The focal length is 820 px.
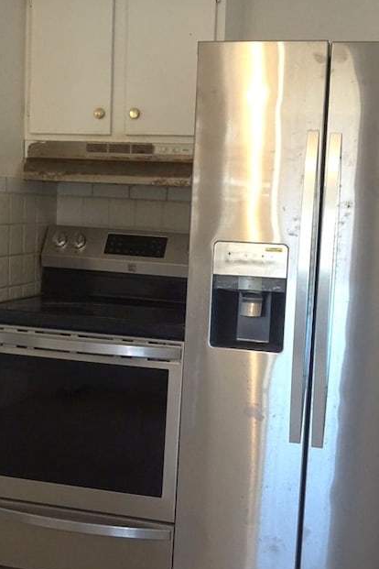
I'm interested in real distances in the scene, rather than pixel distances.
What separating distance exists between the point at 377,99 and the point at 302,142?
9.5 inches

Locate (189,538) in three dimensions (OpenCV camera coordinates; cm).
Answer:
(0, 81, 260)

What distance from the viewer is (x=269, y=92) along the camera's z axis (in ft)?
7.93

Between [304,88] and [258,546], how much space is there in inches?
54.7

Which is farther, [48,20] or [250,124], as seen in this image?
[48,20]

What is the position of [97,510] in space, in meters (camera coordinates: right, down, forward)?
(-0.31, 0.76, 2.74)

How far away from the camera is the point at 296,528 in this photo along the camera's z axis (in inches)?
98.3

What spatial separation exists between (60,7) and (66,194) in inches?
30.0

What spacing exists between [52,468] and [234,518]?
0.66m

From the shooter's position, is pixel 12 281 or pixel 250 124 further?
pixel 12 281

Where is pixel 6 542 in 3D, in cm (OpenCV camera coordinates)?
(-63, 90, 284)

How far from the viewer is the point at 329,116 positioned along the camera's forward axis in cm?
238

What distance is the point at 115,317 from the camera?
9.09 ft

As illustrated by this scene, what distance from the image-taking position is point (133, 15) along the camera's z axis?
3.01 metres

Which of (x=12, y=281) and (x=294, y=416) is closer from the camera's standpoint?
(x=294, y=416)

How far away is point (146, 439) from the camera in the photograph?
2663 millimetres

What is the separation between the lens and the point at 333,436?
2450mm

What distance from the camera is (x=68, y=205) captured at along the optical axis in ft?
11.4

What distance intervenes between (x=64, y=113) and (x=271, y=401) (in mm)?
1378

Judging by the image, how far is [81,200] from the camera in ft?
11.3

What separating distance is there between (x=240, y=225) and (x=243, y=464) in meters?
0.73
